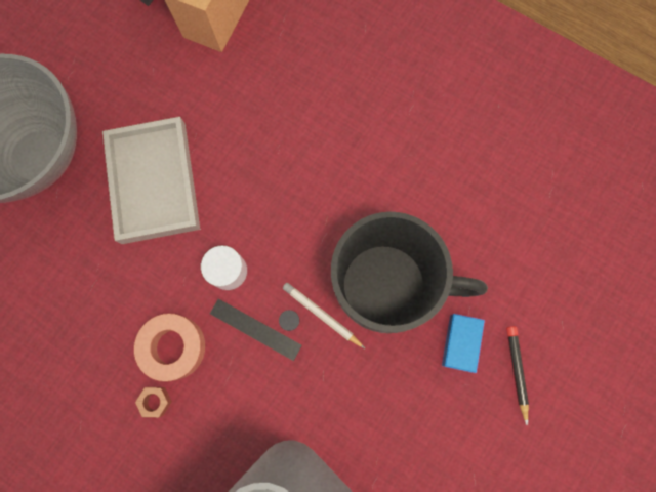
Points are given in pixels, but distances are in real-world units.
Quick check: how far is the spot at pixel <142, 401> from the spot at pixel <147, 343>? 2.0 inches.
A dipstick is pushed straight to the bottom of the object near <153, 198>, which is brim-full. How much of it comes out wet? 0.5 inches.
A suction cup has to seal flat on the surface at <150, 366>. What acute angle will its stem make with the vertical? 1 degree.
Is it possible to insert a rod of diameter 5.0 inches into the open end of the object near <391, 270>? No.
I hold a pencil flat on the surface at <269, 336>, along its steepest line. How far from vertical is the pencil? 90 degrees.
